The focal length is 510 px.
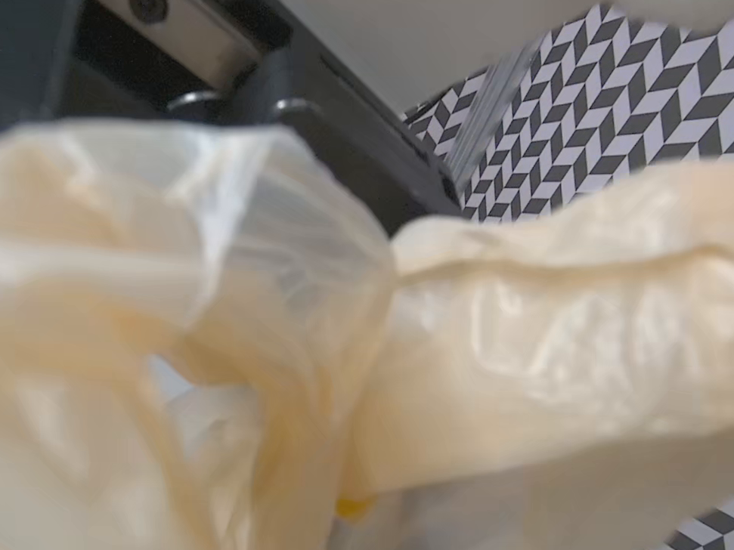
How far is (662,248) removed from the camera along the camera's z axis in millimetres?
59

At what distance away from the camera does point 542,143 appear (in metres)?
0.640

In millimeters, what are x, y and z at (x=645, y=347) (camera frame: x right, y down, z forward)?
(27, 7, 59)

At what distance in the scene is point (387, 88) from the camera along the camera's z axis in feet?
0.342

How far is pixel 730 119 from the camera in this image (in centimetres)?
48.6

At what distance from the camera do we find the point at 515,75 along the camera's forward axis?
666 millimetres

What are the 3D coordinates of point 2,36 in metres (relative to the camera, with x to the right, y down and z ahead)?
(-0.040, -0.025, 0.052)

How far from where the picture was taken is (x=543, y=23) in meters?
0.096

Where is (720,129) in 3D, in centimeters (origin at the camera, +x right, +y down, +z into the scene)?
(26.7, -10.1, 49.1)

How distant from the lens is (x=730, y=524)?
0.440m

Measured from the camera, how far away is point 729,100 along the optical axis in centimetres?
48.8

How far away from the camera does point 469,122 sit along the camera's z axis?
2.347 ft
